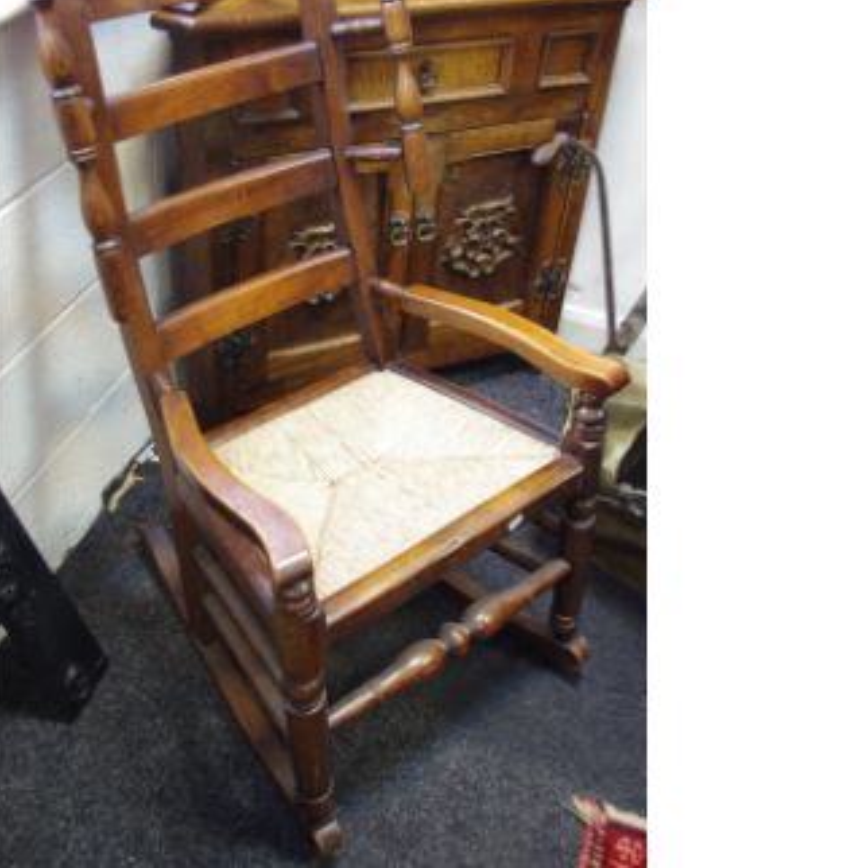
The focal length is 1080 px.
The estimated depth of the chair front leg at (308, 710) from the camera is 181 centimeters.
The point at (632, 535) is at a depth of 253 centimeters.
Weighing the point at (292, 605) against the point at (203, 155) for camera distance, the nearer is the point at (292, 605).
